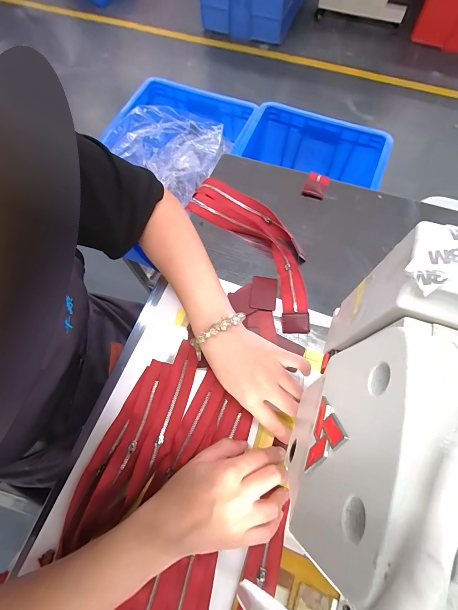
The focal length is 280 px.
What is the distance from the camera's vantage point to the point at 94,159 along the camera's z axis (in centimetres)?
26.6

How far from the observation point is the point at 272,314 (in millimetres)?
372

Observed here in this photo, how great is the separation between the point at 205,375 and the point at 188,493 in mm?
127

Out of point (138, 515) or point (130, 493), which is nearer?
point (138, 515)

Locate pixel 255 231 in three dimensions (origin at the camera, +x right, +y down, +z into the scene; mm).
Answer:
(39, -108, 412)

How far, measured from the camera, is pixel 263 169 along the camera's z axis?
46.8 cm

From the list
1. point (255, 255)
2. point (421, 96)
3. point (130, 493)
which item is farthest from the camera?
point (421, 96)

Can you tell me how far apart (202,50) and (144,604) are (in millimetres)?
2913

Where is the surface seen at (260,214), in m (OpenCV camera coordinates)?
(0.048, -0.138, 0.428)

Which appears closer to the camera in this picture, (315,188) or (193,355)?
(193,355)

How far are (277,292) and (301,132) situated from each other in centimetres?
66.9

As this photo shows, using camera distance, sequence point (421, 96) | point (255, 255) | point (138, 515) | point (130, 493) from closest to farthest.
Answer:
point (138, 515)
point (130, 493)
point (255, 255)
point (421, 96)

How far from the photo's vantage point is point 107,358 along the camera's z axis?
1.414ft

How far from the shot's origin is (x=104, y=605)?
22.5cm

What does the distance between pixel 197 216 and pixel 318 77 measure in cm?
213.9

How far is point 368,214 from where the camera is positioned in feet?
1.393

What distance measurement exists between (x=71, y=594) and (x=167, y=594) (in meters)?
0.106

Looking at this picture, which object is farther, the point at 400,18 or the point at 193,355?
the point at 400,18

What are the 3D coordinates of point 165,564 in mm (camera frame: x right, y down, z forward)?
(-54, 222, 240)

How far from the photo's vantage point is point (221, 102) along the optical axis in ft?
2.671

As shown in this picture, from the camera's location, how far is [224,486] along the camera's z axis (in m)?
0.251

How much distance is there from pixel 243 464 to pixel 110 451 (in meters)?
0.163

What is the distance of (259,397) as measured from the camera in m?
0.285
